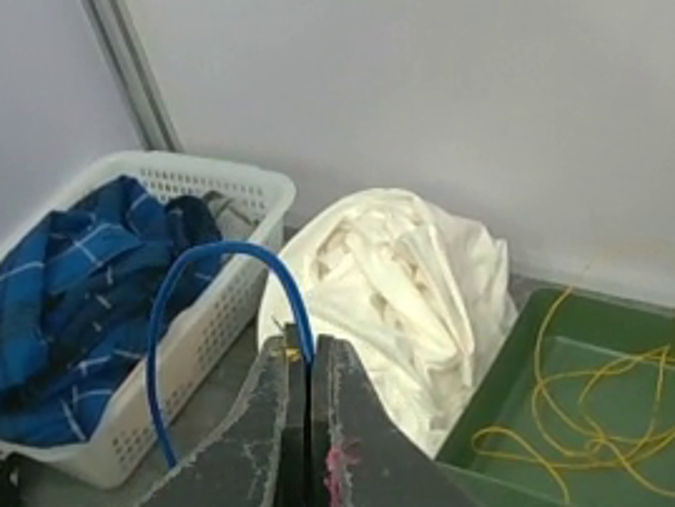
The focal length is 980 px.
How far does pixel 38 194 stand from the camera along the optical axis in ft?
3.24

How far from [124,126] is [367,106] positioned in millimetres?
307

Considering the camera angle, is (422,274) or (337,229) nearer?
(422,274)

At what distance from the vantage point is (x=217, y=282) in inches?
33.02

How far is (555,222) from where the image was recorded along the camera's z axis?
0.89 metres

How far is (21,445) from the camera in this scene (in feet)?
2.41

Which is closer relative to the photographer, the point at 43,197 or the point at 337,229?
the point at 337,229

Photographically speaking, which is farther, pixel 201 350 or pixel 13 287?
pixel 201 350

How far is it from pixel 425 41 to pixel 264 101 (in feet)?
0.71

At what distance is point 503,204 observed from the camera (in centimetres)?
90.7

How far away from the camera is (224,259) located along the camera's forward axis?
0.89 meters

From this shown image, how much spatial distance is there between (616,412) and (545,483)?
0.274ft

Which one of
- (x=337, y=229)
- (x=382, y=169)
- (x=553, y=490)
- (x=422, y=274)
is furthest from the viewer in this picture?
(x=382, y=169)

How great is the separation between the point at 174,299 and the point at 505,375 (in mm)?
277

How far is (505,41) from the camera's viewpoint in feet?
2.56

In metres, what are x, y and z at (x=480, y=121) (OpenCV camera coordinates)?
(0.124, -0.115, 0.854)

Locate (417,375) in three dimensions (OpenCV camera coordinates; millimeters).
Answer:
(62, 94, 766)

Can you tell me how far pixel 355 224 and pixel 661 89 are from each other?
0.903ft

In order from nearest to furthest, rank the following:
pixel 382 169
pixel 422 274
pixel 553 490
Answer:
pixel 553 490
pixel 422 274
pixel 382 169

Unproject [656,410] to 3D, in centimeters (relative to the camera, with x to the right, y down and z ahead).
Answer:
(24.6, 12.1, 76.3)

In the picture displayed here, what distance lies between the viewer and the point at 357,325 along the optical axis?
31.96 inches

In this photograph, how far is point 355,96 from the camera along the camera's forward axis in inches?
35.82

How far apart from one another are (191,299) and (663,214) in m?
0.40
